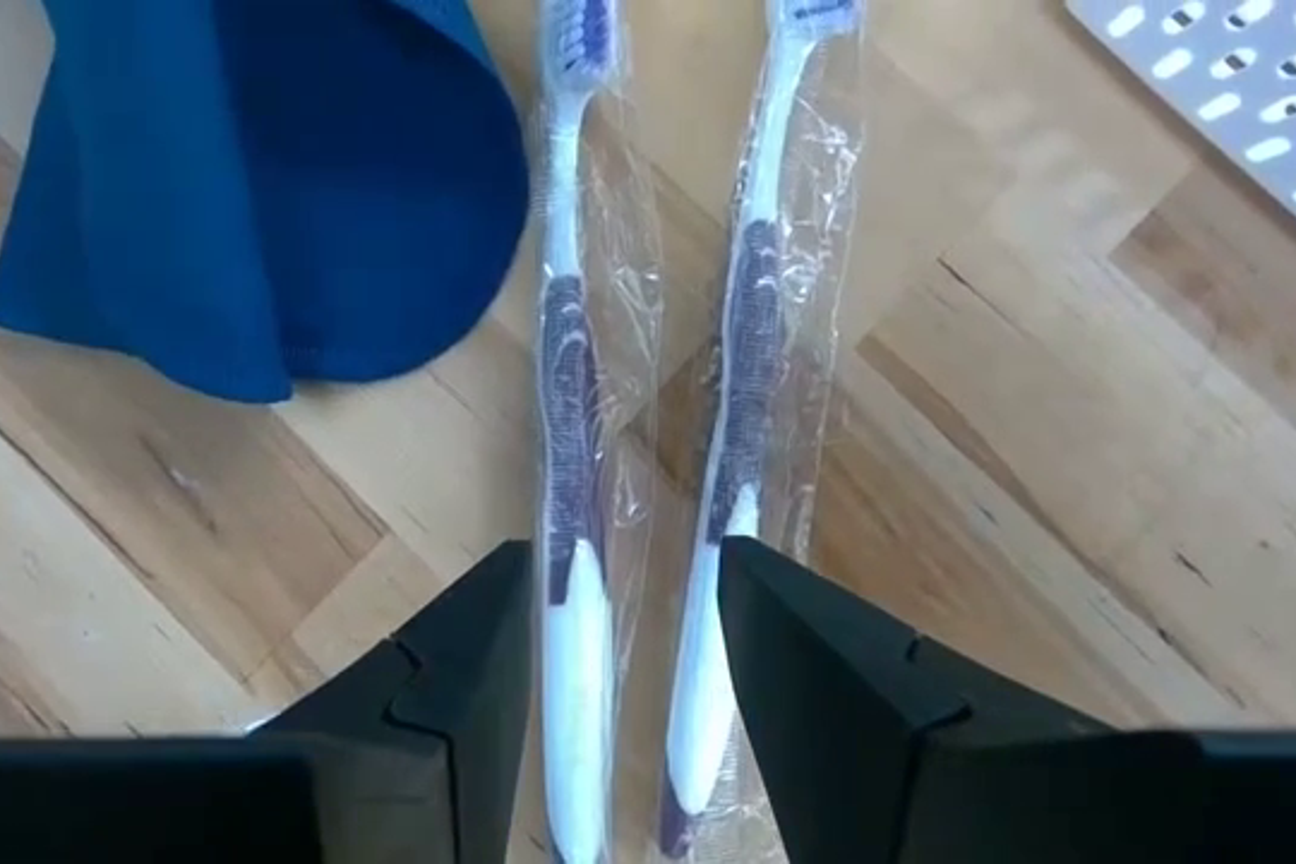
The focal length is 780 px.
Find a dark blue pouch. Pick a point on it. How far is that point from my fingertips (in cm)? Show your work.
Where the fingertips would meet: pixel (641, 564), depth ≈ 10.9 cm
Dark blue pouch: pixel (262, 193), depth ≈ 14.8 cm
Forward = object depth - fingertip depth = 14.8 - 10.9 = 3.9 cm
Right of the fingertips ≈ -6.8 cm
Down from the fingertips ≈ -6.4 cm
Distance = √(forward² + right² + down²) = √(3.9² + (-6.8)² + (-6.4)²) = 10.1 cm
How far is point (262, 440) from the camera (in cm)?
15.4
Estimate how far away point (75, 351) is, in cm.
15.7
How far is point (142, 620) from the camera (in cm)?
15.4
